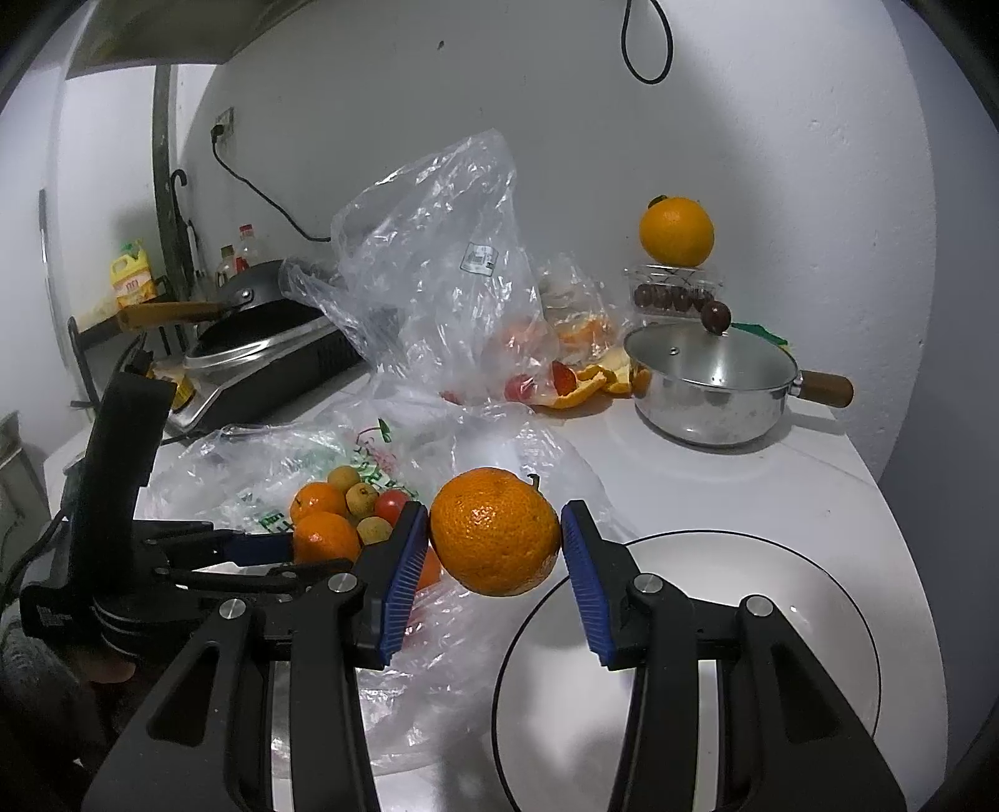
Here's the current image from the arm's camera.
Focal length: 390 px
the orange located at <494, 531> width (real) = 1.7 inches
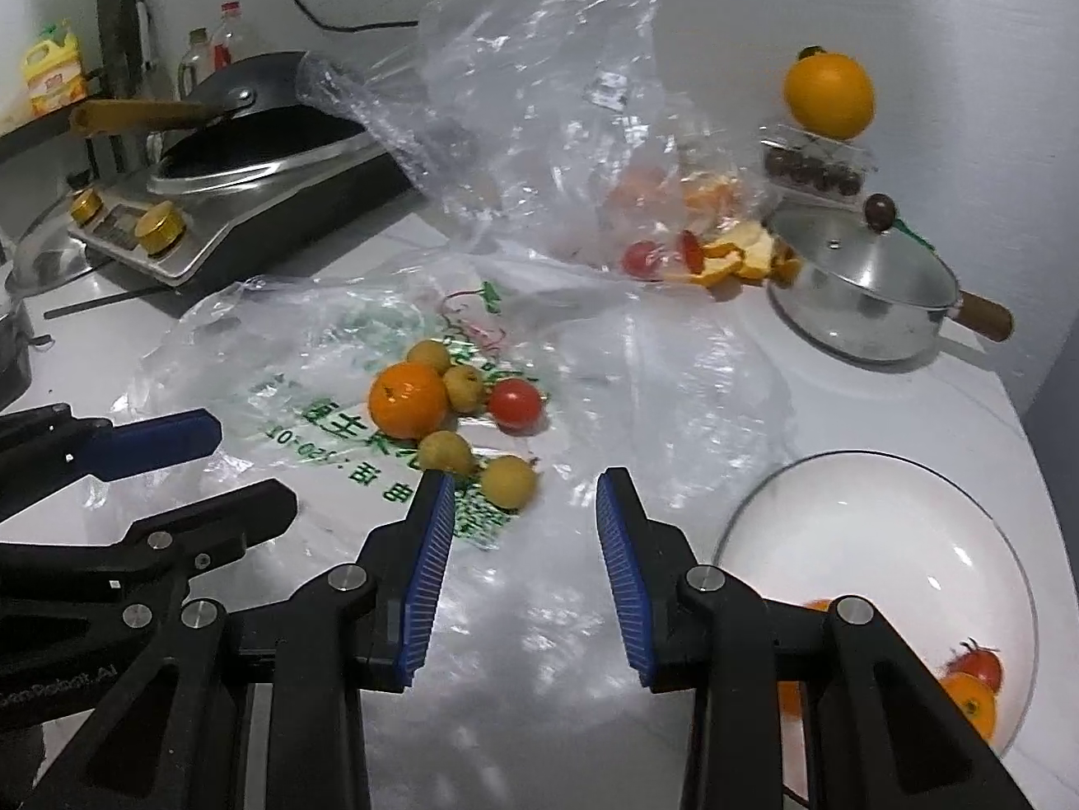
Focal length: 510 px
the large orange located at <406, 399> width (real) = 1.6 inches
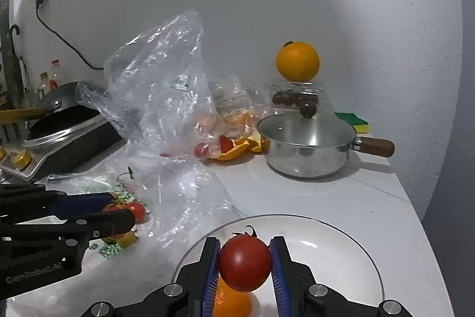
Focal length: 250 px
the dark red tomato located at <244, 262> width (real) = 1.0 inches
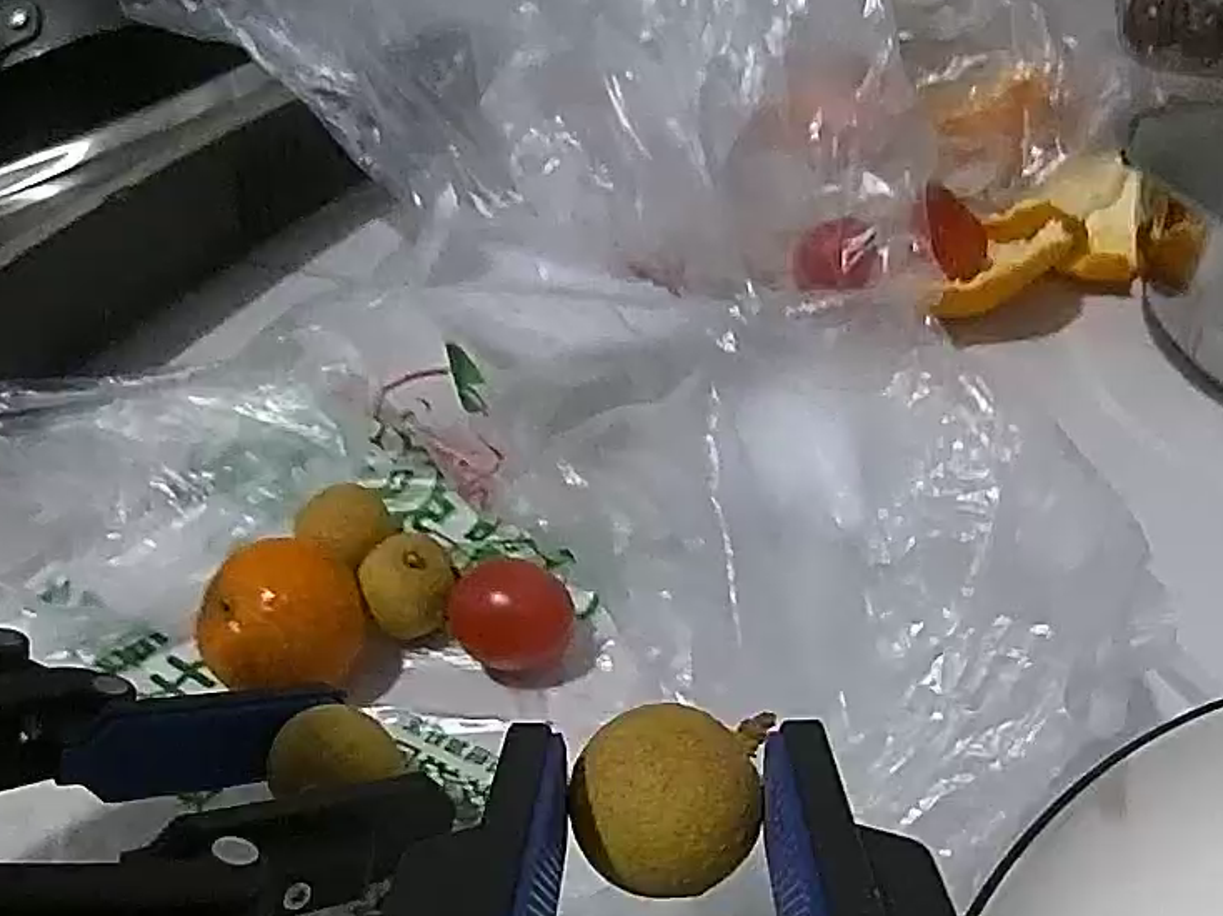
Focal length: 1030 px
the tomato located at <514, 613> width (real) = 1.1 inches
